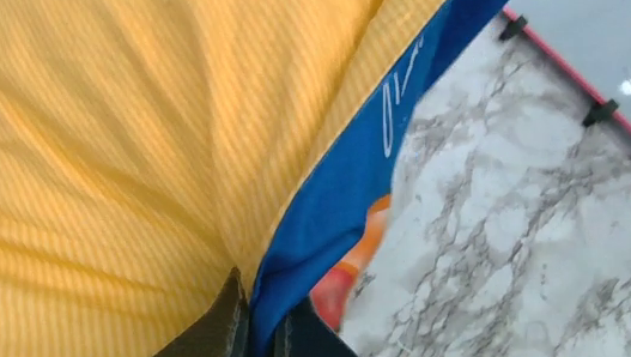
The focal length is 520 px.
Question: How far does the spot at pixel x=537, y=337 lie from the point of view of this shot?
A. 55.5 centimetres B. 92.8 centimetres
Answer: A. 55.5 centimetres

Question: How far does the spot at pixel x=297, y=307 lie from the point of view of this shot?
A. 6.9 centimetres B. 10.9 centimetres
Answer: B. 10.9 centimetres

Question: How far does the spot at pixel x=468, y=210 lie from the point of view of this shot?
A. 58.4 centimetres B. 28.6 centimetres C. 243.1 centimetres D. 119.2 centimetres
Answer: A. 58.4 centimetres

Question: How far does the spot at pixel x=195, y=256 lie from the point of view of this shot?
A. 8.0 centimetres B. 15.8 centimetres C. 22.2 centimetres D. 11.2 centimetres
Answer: B. 15.8 centimetres

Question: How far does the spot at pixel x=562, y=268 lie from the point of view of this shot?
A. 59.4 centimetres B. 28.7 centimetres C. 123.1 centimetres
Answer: A. 59.4 centimetres

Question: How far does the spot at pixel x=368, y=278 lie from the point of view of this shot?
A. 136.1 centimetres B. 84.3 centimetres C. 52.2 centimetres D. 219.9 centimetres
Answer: C. 52.2 centimetres

